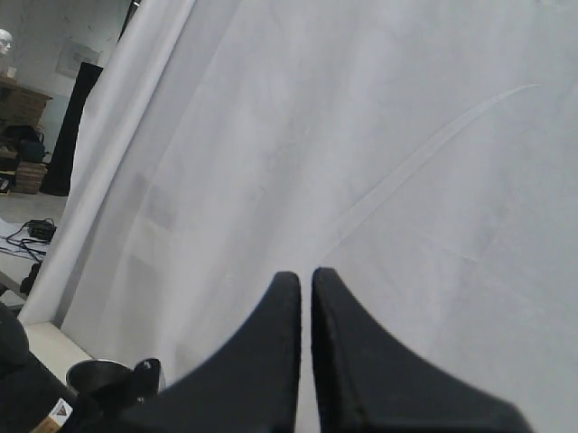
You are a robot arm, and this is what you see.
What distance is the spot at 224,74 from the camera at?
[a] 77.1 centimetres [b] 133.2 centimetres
[a]
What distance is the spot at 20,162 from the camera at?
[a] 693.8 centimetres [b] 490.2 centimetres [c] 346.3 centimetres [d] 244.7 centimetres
[b]
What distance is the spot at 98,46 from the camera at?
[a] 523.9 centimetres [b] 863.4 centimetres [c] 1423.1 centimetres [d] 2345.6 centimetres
[a]
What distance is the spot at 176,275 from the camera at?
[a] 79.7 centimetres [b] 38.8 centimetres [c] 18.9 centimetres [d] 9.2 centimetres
[a]
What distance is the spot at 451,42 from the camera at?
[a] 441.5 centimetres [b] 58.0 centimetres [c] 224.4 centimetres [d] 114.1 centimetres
[b]
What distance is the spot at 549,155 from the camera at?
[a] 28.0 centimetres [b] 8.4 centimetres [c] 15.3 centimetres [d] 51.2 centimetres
[d]
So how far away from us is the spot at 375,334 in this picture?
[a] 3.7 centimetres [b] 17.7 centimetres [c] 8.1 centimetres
[c]
